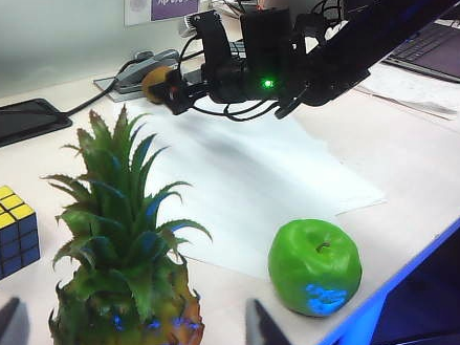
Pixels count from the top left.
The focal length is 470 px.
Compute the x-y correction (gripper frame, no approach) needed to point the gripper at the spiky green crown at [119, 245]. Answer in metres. 0.027 metres left and 0.118 metres down.
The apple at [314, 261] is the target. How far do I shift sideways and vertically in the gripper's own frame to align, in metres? 0.120 metres right and 0.224 metres down.
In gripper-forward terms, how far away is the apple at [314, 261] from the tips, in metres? 0.230 metres.
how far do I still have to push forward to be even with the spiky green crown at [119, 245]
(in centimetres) 13.7 centimetres.
